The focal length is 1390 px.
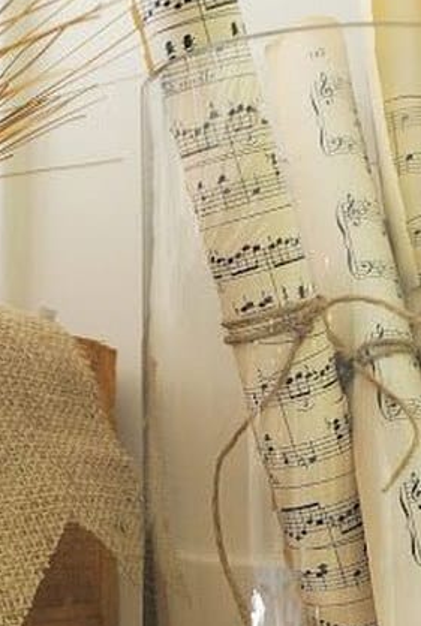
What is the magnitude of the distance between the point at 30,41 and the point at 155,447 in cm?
18

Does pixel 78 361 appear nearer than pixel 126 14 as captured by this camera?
Yes

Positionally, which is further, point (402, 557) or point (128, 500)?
point (128, 500)

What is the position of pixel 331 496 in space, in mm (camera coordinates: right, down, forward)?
(46, 69, 522)

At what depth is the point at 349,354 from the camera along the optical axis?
20.9 inches

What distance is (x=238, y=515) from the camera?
53cm

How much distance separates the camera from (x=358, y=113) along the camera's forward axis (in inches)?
23.8

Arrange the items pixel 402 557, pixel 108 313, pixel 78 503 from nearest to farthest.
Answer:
1. pixel 402 557
2. pixel 78 503
3. pixel 108 313

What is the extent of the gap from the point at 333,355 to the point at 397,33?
0.47ft

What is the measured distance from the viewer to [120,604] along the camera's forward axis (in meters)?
0.74

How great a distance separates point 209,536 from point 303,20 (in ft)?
0.91

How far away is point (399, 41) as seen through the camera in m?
0.58

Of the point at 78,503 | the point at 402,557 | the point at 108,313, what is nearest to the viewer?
the point at 402,557

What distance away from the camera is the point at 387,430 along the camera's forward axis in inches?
20.5

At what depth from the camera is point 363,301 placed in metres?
0.53

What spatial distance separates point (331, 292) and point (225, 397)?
6 centimetres

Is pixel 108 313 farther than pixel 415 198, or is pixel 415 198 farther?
pixel 108 313

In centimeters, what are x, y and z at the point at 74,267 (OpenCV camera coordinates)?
(-8, -3, 79)

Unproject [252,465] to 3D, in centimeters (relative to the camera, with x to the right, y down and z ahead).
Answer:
(2, 6, 53)

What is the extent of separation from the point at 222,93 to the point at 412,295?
108 millimetres

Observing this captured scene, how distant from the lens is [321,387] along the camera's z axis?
52 cm

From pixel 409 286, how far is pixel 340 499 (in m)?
0.09

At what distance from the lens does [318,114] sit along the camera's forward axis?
0.56m
